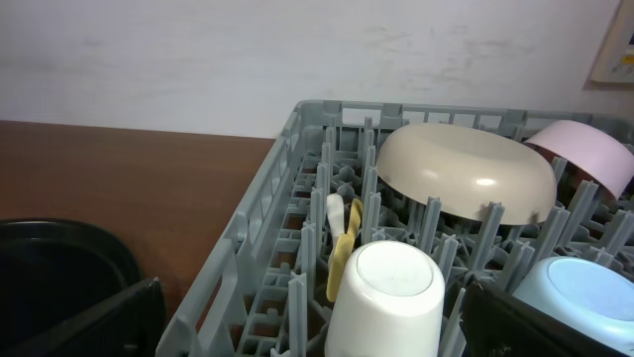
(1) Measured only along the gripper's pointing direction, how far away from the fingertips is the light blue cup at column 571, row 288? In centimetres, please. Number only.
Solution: 6.6
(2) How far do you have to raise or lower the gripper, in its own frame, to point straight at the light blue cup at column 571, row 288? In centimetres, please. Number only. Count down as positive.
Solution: 5.9
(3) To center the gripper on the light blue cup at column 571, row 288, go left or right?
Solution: right
